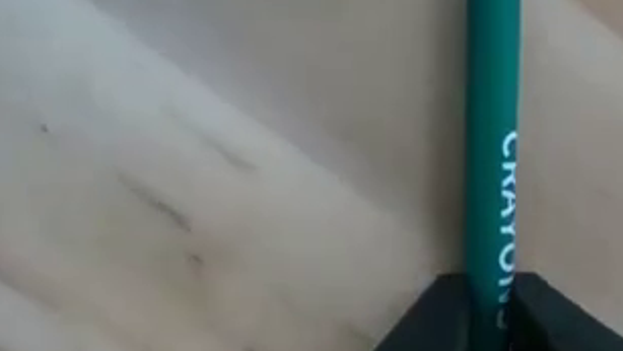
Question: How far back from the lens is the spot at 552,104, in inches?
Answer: That's 4 inches.

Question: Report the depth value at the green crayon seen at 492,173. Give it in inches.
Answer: Depth: 4 inches.

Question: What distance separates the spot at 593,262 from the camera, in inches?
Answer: That's 4 inches.

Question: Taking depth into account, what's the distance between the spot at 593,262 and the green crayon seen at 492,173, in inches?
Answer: Close to 1 inch.

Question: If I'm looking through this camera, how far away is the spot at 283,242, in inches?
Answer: Estimated at 4 inches.

